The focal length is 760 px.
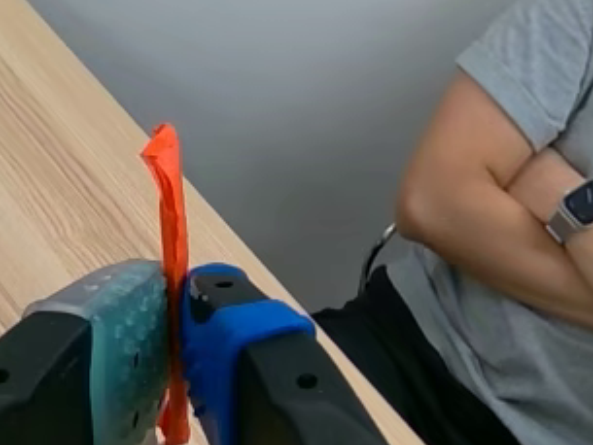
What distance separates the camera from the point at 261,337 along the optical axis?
101mm

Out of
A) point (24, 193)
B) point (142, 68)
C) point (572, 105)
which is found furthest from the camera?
point (142, 68)

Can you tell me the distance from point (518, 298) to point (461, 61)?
0.243 metres

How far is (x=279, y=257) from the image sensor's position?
120.6cm

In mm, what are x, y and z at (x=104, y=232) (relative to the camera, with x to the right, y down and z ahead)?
(-152, 8, 594)

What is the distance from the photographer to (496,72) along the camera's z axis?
0.756 metres

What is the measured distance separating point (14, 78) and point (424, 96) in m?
0.531

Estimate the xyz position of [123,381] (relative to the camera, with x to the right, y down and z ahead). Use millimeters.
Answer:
(-26, 24, 111)

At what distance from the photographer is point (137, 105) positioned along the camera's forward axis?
1020 mm

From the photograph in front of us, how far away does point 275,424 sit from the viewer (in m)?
0.085

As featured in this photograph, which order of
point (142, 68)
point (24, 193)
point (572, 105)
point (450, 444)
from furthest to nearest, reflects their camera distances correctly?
point (142, 68)
point (450, 444)
point (572, 105)
point (24, 193)

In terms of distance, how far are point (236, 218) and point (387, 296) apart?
1.141 ft

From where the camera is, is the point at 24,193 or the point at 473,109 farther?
the point at 473,109

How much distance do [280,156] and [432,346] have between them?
15.05 inches

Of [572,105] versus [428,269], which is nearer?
[572,105]

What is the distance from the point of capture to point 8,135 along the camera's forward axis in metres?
0.633

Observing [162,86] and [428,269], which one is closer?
[428,269]

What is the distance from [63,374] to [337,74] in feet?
3.038

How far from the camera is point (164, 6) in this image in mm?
927

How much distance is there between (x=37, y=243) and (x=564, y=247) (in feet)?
1.536

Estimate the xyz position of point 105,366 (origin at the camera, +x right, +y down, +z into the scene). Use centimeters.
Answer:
(-2.6, 2.0, 10.3)

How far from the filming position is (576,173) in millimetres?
746

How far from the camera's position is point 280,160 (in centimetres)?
107.8
